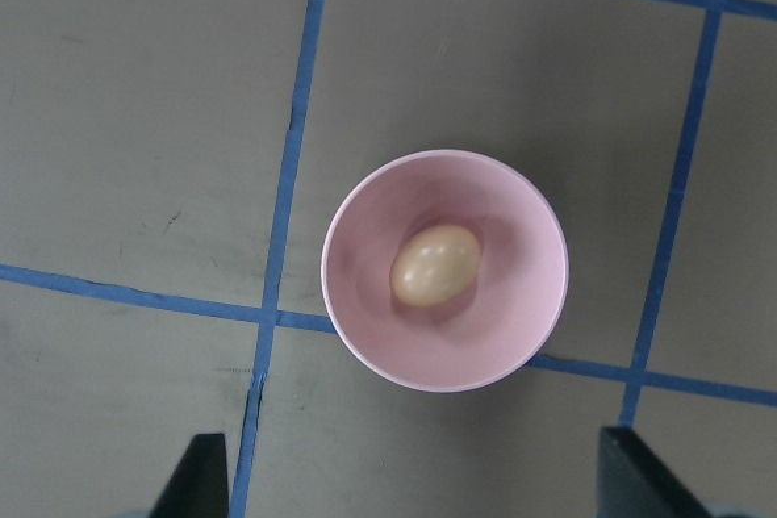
* **end-effector offset to the tan egg:** right: 1.3 in, up: 0.6 in, forward: 7.9 in
